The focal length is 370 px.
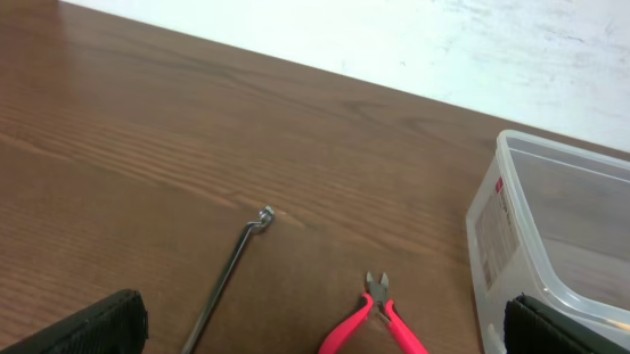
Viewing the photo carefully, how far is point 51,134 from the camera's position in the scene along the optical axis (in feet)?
1.201

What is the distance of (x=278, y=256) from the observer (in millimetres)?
301

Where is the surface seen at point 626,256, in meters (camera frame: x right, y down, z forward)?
(0.325, 0.083, 0.371)

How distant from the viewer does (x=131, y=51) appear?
1.745 feet

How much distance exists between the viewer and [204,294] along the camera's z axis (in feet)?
0.867

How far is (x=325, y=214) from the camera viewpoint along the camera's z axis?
347mm

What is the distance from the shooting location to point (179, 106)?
44.5cm

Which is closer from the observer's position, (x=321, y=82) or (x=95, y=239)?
(x=95, y=239)

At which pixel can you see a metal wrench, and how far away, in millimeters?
[221, 285], 272 millimeters

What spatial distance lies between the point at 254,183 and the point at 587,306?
0.901ft

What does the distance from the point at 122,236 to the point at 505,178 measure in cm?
29.8

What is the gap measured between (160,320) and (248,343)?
0.198 ft

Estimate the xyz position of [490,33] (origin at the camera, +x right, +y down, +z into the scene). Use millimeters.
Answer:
(242, -198, 503)

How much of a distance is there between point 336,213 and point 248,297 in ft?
0.393

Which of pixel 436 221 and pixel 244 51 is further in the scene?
pixel 244 51

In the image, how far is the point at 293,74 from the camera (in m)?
0.567

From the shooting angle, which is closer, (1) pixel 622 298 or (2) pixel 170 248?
(2) pixel 170 248

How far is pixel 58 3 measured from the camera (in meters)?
0.615
